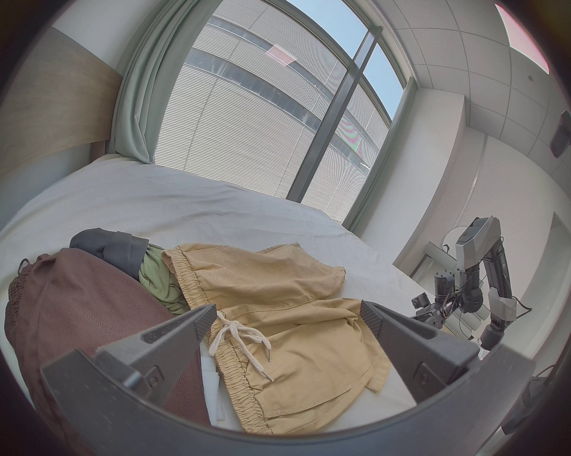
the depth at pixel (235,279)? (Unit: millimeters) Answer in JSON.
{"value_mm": 252}
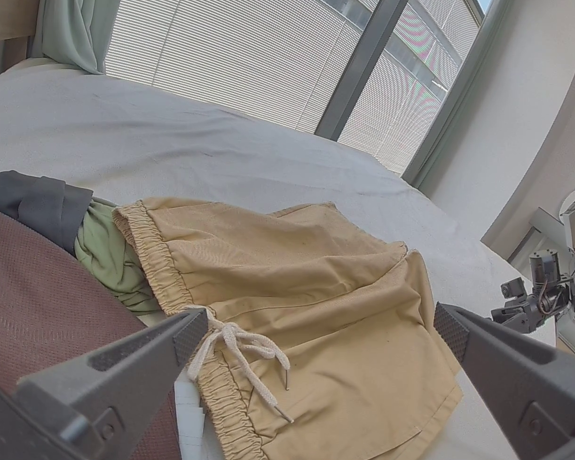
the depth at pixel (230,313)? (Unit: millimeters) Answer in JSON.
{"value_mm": 233}
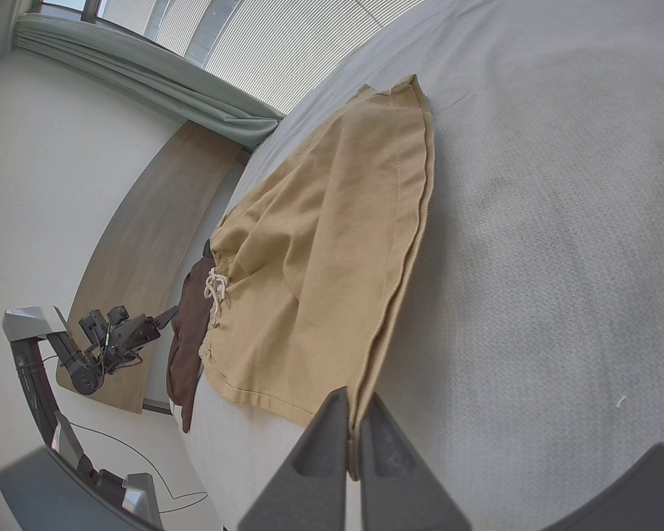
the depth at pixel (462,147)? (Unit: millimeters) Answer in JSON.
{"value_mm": 124}
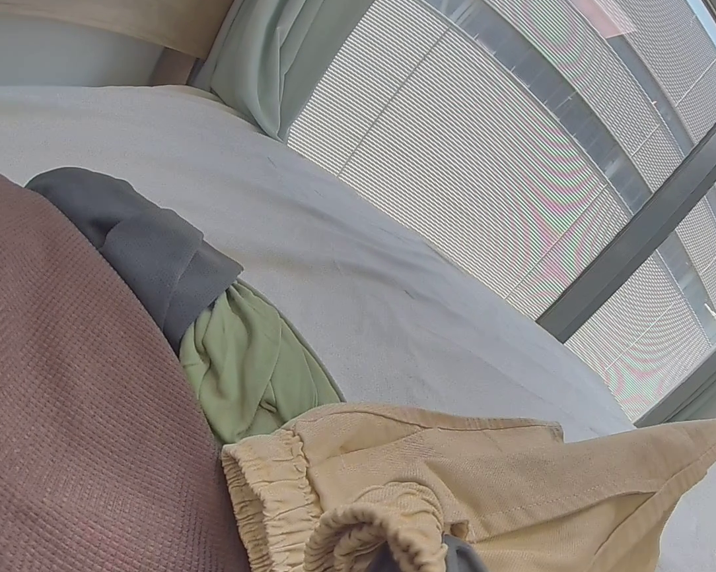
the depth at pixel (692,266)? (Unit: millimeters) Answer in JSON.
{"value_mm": 1164}
